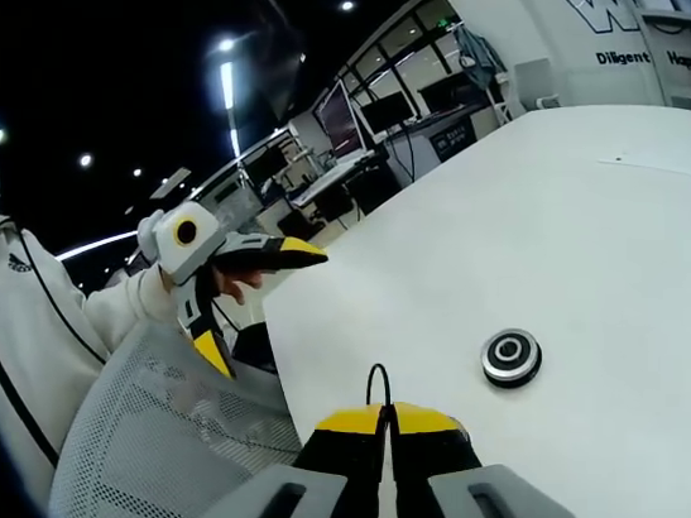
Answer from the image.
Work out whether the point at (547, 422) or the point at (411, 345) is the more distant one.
the point at (411, 345)
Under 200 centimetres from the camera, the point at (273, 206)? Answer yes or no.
no
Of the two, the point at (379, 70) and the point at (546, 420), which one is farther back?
the point at (379, 70)
